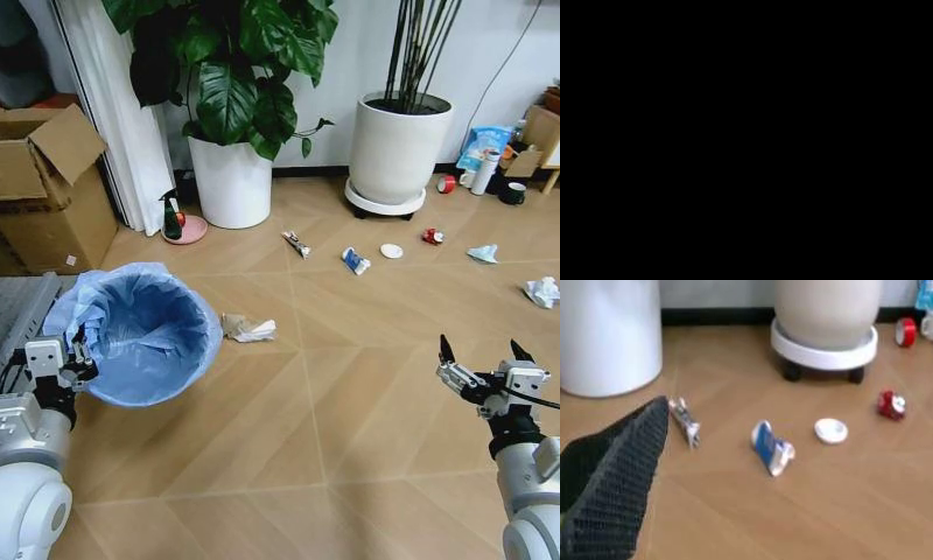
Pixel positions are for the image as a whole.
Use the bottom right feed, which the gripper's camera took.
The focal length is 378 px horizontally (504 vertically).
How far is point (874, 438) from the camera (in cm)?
108.9
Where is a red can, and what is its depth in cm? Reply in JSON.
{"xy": [890, 404], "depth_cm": 114.3}
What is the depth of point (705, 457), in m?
0.97
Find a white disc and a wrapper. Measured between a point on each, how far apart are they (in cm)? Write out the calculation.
White disc: pixel (829, 428), depth ≈ 108.1 cm
Wrapper: pixel (772, 448), depth ≈ 94.7 cm
Difference in the image plane ≈ 16.1 cm
Depth difference = 108.1 − 94.7 = 13.4 cm
Total distance = √(difference in the image plane² + depth difference²) = √(16.1² + 13.4²) = 20.9 cm
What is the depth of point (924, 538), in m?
0.82
